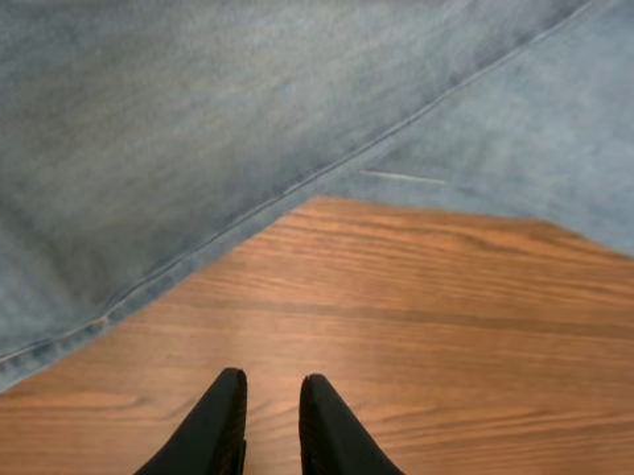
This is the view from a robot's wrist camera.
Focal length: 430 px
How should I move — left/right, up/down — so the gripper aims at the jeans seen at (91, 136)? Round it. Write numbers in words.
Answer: Left eleven centimetres, up one centimetre
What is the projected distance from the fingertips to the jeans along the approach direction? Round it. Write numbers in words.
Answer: Twenty centimetres
